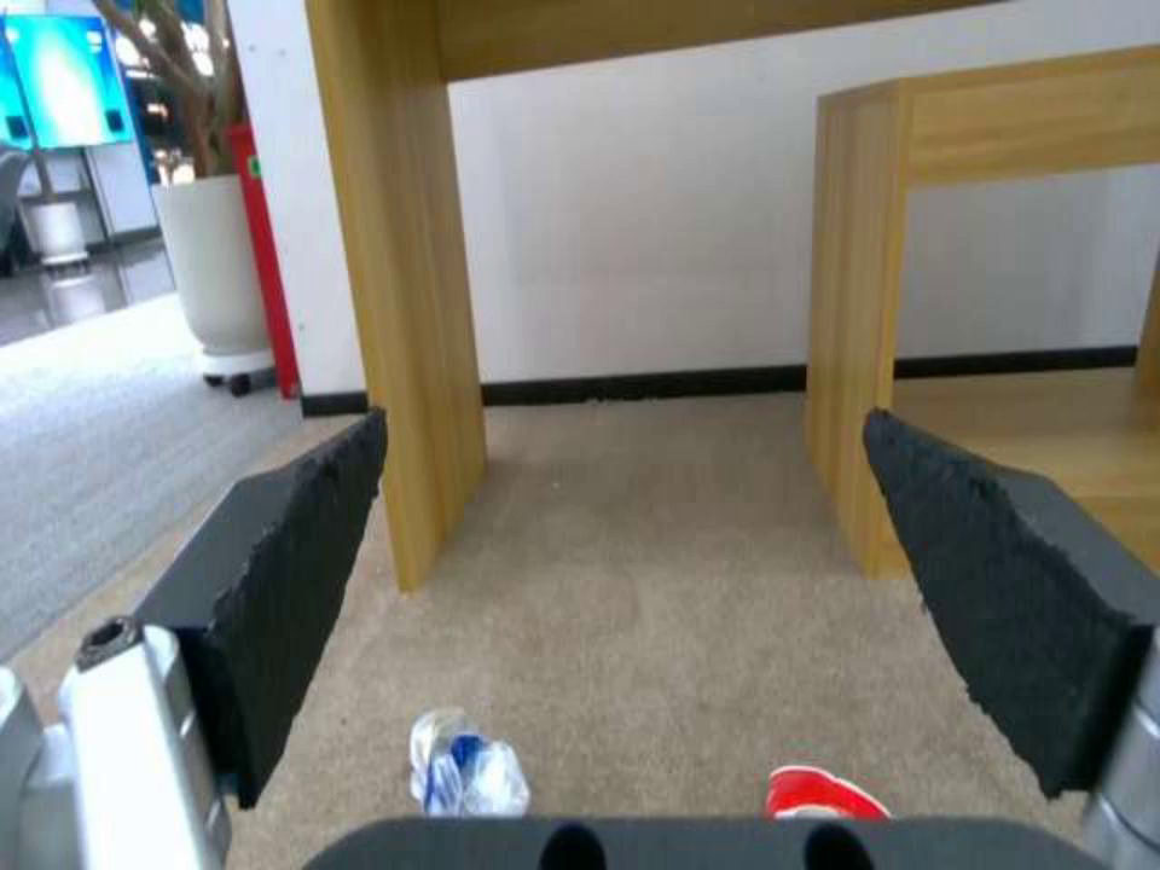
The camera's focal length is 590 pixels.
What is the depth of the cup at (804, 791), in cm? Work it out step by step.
Real size ~ 8.3 cm
Opposite edges: (768, 791), (868, 793)
Size in the image = sqrt((868 - 768)**2 + (793 - 791)**2) = 100 px
Distance = focal length * real size / size in the image = 590 * 8.3 / 100 = 49.0 cm
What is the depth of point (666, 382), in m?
1.362
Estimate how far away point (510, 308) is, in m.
1.378
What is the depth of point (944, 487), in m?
0.097
